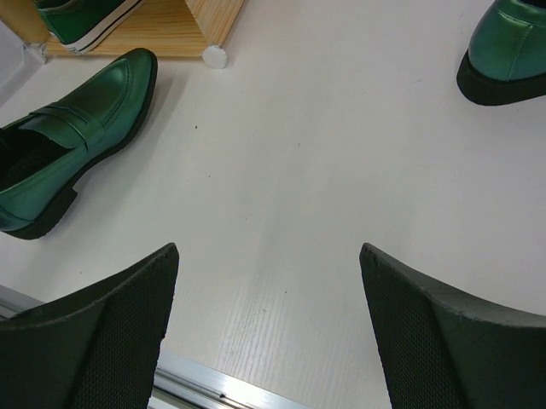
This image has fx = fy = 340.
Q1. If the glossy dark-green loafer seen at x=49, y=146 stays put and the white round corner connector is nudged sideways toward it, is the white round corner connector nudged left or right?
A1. left

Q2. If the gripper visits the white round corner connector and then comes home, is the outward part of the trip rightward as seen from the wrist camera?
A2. no

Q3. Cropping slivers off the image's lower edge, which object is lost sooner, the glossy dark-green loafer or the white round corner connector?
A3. the glossy dark-green loafer

